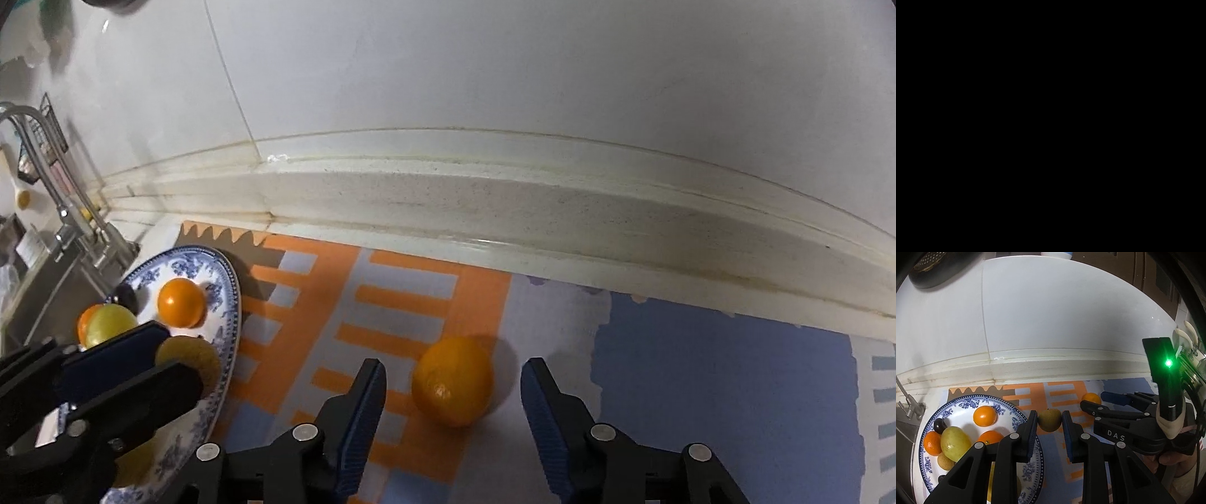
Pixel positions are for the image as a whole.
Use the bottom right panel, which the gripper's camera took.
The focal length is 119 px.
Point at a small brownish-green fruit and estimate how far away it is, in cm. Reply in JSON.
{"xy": [1050, 420], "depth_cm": 11.5}
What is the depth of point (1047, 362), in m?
0.24
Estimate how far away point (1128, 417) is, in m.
0.10
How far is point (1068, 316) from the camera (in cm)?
19.2
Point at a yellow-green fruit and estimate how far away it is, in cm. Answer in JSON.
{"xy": [955, 443], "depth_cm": 9.2}
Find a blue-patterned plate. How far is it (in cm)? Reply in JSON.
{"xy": [960, 401], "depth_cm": 17.2}
